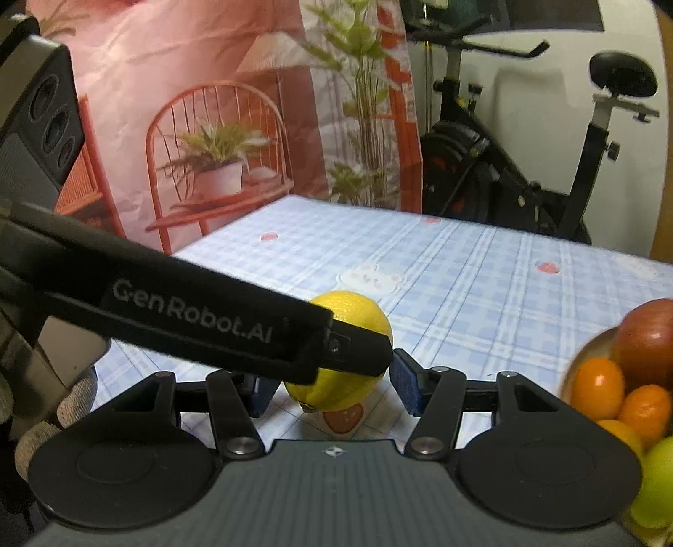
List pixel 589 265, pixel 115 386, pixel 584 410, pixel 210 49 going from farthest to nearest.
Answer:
pixel 210 49, pixel 589 265, pixel 115 386, pixel 584 410

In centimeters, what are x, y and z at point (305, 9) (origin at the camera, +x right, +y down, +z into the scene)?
(-8.7, -81.2, 69.0)

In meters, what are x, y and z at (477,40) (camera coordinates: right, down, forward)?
(0.614, -1.014, 0.952)

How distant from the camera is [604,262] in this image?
0.841ft

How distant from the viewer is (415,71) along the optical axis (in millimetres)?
1225

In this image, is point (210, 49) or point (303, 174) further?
point (303, 174)

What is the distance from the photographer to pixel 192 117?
2.338 ft

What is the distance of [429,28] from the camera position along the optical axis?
852 mm

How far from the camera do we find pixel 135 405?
0.066 meters

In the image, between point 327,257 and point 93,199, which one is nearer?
point 327,257

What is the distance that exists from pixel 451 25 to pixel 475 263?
1.556 m

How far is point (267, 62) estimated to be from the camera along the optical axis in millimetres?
732

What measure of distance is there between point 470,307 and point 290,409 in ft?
0.526

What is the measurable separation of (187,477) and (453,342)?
0.199m

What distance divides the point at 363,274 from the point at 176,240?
2.372 ft

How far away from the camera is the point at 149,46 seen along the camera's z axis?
0.562m

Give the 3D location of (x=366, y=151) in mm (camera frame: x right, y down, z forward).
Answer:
(108, -423, 990)

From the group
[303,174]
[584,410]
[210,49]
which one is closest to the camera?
[584,410]

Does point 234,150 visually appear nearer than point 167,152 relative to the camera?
No

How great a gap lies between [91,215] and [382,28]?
108.4 cm

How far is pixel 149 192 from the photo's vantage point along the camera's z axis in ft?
2.428

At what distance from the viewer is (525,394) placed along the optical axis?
7.2cm

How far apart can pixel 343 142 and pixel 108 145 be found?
0.711 m
